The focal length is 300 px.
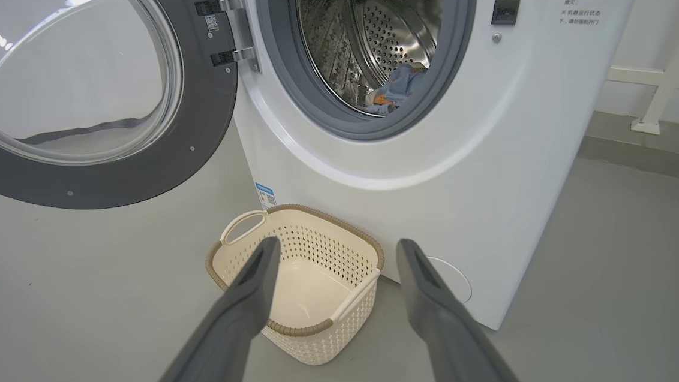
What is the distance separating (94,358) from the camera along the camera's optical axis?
1.557 feet

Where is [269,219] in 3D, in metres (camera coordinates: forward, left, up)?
(0.586, 0.142, -0.057)

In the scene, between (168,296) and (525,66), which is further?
(168,296)

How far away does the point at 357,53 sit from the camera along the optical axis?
2.193 feet

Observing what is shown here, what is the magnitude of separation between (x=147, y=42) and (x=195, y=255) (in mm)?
467

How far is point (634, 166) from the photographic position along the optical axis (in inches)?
30.58

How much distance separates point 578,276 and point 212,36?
757 mm

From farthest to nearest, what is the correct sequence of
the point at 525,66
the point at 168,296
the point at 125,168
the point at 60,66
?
the point at 168,296 > the point at 125,168 > the point at 60,66 > the point at 525,66

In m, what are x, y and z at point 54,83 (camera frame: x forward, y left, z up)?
(0.355, 0.369, 0.140)

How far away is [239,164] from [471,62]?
903 millimetres

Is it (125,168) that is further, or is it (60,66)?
(125,168)

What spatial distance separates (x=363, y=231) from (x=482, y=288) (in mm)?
204

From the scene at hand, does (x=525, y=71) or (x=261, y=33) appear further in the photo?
(x=261, y=33)

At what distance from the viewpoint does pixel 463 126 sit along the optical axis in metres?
0.34

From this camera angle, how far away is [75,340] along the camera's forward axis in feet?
1.66

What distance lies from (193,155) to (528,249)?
521mm

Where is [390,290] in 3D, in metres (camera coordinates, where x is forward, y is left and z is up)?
(0.550, -0.096, -0.188)

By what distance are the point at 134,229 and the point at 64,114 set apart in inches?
20.15

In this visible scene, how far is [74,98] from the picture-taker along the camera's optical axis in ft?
1.23

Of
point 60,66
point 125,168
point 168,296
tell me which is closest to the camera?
point 60,66

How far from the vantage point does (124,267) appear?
668 millimetres

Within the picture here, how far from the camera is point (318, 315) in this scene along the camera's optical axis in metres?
0.53

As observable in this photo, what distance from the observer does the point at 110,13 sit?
1.165 ft
